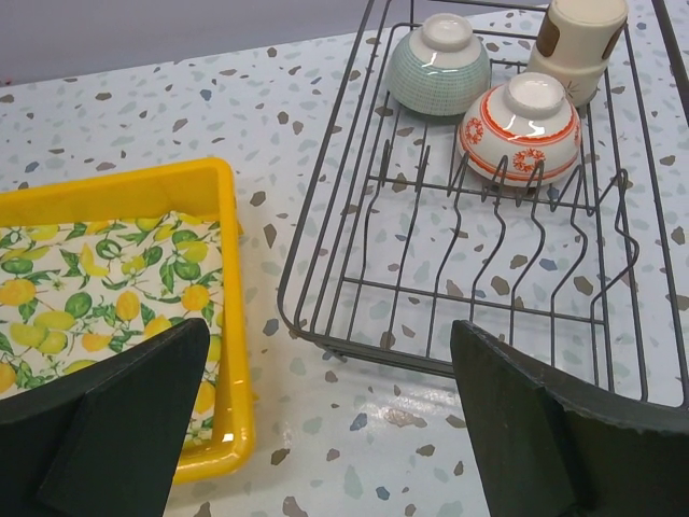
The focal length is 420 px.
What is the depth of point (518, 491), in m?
0.091
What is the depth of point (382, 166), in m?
0.421
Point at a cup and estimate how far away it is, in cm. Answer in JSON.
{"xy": [579, 38], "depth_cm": 36.5}
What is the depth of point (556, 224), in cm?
38.8
